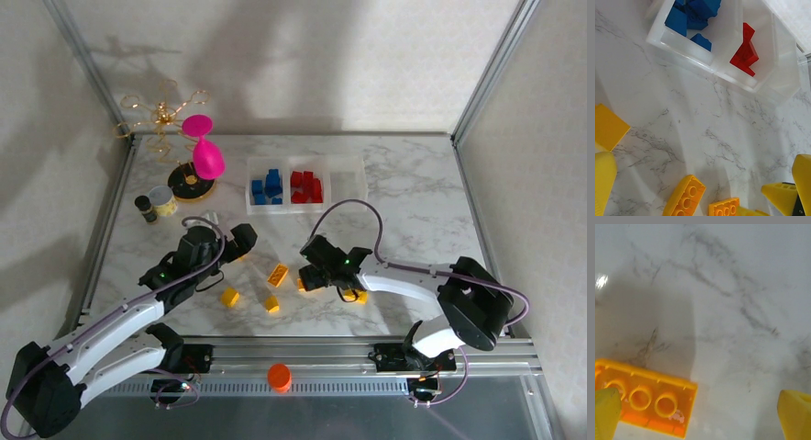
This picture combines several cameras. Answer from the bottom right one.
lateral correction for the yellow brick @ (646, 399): Left
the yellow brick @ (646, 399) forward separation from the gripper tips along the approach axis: 17 mm
